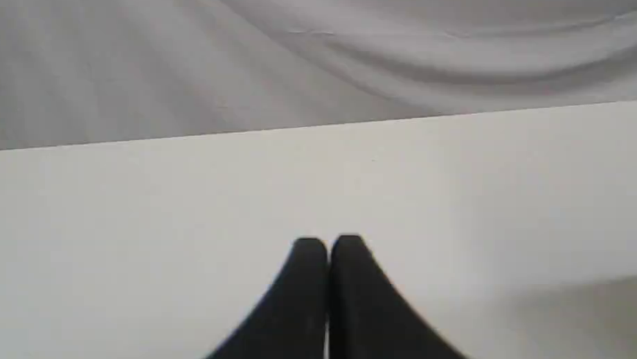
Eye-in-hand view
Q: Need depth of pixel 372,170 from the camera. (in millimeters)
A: 598 millimeters
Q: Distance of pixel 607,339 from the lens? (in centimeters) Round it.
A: 39 centimeters
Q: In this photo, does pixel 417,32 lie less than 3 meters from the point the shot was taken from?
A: yes
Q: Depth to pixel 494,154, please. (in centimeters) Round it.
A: 60 centimeters
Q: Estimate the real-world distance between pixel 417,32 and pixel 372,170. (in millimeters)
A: 750 millimeters
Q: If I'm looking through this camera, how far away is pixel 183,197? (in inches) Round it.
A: 23 inches
